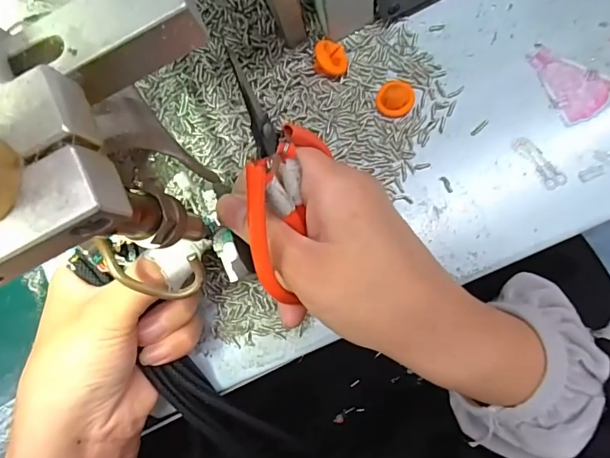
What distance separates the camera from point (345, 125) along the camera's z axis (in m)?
0.241

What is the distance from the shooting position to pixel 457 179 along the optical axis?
0.230m

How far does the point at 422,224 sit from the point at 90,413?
177mm

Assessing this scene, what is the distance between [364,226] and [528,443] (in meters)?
0.114

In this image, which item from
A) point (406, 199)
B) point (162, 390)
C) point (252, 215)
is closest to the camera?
point (252, 215)

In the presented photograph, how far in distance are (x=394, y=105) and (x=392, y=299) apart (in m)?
0.114

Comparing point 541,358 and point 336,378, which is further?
point 336,378

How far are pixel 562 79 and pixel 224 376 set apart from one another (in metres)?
0.239

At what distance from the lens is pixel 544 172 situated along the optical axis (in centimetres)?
22.4

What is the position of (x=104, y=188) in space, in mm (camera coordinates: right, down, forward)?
(-40, -8, 86)

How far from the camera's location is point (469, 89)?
0.233 meters

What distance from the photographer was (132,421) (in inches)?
7.67

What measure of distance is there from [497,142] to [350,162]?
7.7 centimetres

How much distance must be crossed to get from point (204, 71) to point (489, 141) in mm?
163

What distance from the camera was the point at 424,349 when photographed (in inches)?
6.71

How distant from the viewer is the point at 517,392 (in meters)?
0.179

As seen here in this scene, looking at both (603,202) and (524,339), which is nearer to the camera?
(524,339)

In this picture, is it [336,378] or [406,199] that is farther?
[336,378]

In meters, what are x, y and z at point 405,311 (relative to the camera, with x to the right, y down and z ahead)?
(0.039, 0.032, 0.169)

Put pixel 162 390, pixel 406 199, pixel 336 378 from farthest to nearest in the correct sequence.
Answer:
1. pixel 336 378
2. pixel 406 199
3. pixel 162 390

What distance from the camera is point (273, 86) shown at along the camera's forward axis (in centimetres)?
24.6

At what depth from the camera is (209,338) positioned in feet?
0.799

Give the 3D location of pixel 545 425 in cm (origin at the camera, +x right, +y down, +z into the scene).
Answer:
(9.8, 8.1, 17.9)
